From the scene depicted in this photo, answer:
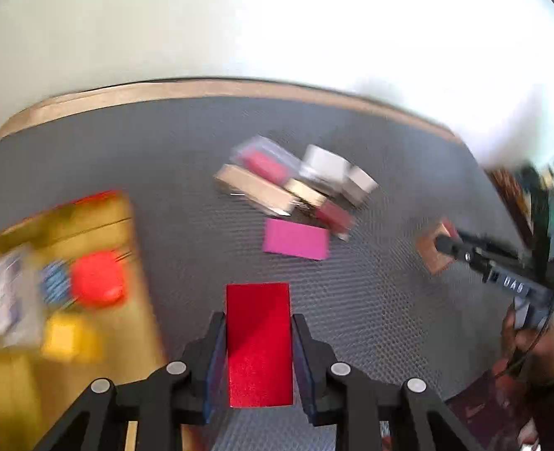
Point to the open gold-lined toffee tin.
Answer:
[54,297]

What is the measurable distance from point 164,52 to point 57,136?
9.95 inches

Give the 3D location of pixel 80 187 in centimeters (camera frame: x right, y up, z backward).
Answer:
(-25.5, 5.8, -26.1)

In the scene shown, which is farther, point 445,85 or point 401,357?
point 445,85

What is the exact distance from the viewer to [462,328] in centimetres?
27.3

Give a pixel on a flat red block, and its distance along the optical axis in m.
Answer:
(259,343), 0.113 m

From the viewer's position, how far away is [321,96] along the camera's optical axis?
0.501 meters

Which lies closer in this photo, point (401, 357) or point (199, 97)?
point (401, 357)

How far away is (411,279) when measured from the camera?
0.295 metres

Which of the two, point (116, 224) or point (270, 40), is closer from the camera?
point (116, 224)

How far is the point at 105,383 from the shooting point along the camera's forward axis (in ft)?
0.200

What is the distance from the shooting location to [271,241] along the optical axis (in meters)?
0.268

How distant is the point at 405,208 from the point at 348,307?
203 millimetres

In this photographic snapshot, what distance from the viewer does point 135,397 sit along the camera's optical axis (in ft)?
0.201

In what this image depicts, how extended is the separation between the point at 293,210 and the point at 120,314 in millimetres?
216

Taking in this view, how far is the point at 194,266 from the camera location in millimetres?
241

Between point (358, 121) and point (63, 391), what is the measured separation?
619mm

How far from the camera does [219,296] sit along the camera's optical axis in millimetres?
230

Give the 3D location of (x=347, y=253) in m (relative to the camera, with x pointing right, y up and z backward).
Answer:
(0.084, -0.031, -0.292)
